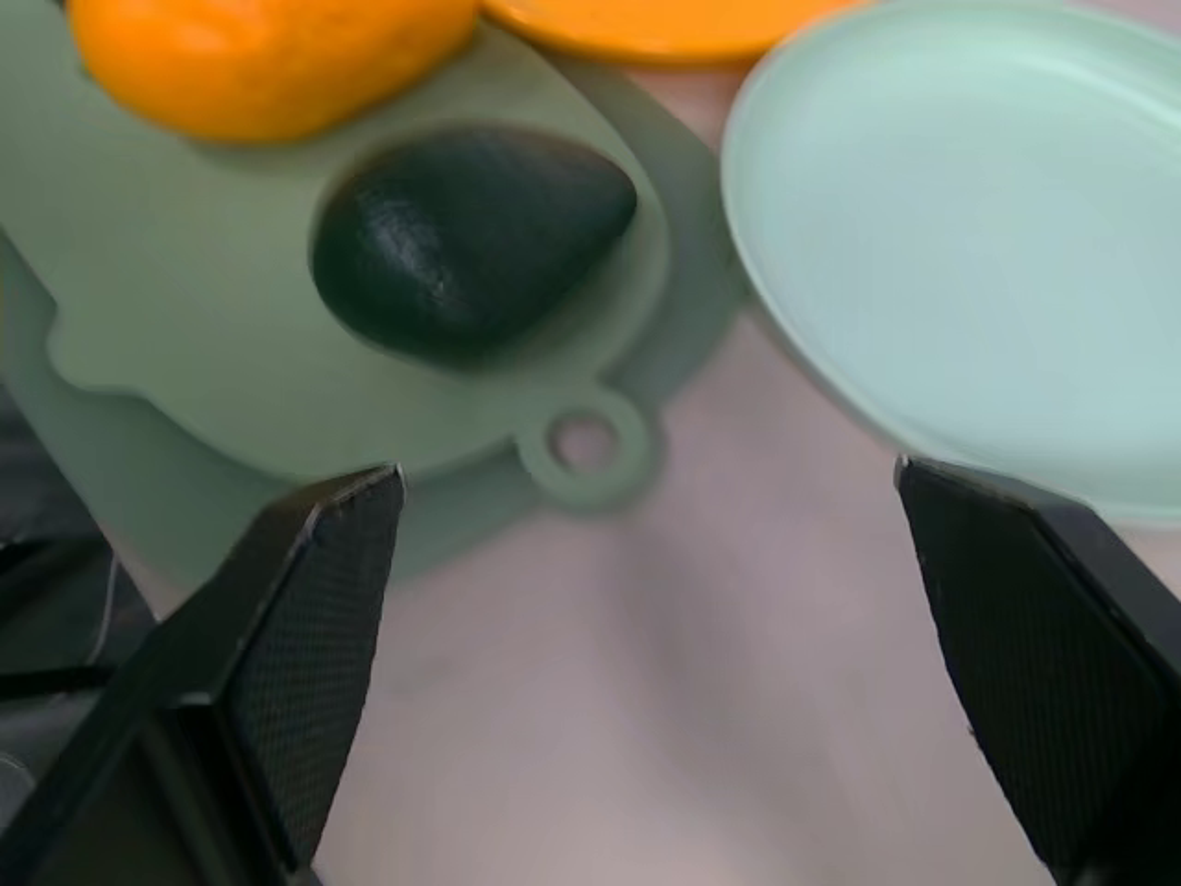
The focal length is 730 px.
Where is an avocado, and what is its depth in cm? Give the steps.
Position in the image: (464, 239)
Edges: (389, 148), (548, 315)
Apparent size = √((548 - 389)² + (315 - 148)²) = 231 px
Actual size ≈ 5.6 cm
Distance from the camera = focal length · actual size / apparent size = 730 · 5.6 / 231 = 17.7 cm
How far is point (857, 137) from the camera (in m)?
0.25
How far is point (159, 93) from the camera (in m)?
0.20
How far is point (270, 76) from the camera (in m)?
0.20
